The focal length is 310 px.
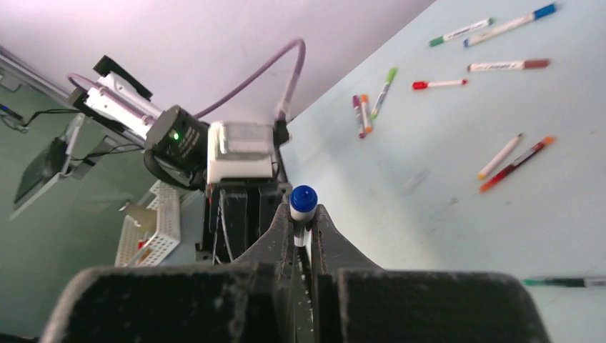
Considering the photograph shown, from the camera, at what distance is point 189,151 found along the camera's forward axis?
31.2 cm

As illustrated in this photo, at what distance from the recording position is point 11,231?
46.57 inches

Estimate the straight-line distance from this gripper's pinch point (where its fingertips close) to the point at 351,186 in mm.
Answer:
472

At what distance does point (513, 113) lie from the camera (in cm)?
47.4

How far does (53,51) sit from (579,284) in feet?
3.472

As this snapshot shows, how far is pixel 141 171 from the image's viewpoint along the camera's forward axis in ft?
3.605

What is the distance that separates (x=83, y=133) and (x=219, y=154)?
821 mm

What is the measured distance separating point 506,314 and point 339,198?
1.930 feet

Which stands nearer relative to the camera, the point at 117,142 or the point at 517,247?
the point at 517,247

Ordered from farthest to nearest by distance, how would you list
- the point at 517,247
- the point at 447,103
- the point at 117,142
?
the point at 117,142 > the point at 447,103 > the point at 517,247

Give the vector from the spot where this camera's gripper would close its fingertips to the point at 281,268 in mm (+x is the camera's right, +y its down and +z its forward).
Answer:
(-5, 7, -71)

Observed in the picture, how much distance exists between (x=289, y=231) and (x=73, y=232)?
149.2cm

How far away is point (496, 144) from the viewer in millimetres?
465

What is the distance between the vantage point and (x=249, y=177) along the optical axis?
0.903 feet

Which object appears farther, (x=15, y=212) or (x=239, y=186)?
(x=15, y=212)

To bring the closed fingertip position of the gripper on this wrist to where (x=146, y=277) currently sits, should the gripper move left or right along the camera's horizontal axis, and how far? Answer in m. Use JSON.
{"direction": "left", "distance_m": 0.017}

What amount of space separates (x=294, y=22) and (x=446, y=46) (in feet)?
1.244

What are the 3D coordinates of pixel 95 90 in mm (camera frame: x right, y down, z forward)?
(-307, -119, 444)

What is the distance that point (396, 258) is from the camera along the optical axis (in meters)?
0.473

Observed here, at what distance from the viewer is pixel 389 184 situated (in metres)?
0.556

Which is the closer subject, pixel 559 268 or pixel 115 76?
pixel 559 268

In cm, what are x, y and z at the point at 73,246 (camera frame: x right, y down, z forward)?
(-99.0, 32.0, 129.6)

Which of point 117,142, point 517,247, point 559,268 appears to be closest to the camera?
point 559,268

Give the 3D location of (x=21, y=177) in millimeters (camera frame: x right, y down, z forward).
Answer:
(-913, 18, 976)

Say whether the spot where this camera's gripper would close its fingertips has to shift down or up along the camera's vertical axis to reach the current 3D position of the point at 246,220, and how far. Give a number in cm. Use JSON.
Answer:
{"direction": "down", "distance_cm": 2.4}

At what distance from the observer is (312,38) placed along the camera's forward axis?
2.733 ft

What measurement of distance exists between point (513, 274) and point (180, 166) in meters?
0.405
